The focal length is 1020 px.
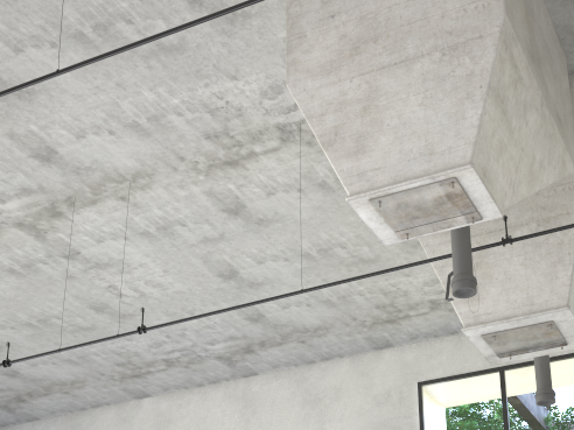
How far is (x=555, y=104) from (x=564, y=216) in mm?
1323

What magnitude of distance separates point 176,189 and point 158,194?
0.27 m

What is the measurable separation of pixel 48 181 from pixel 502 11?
684 centimetres

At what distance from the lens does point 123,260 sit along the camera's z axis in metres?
15.0

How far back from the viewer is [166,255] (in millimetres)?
14868

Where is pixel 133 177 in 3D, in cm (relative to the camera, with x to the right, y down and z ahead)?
(-188, -42, 1320)

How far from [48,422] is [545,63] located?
14.0 m

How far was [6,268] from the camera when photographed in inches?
600

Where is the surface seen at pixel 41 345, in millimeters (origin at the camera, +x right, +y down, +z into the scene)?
(-4129, 2204, 17527)

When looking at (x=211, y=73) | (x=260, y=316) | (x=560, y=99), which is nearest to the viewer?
(x=560, y=99)

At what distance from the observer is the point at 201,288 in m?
15.7

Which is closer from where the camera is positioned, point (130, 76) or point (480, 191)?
point (480, 191)

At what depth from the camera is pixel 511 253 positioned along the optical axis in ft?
35.0

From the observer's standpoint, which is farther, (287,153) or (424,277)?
(424,277)

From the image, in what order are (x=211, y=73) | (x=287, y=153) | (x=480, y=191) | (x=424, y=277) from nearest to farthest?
(x=480, y=191) → (x=211, y=73) → (x=287, y=153) → (x=424, y=277)

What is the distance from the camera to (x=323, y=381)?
58.6 ft

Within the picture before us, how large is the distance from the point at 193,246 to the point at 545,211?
5.61 metres

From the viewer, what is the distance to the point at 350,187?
8310 mm

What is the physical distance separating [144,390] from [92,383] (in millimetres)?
956

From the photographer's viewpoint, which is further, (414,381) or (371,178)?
(414,381)

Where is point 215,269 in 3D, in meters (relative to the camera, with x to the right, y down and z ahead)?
(-1.04, 0.81, 15.22)

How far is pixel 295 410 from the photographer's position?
17864 mm

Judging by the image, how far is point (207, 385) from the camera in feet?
62.4
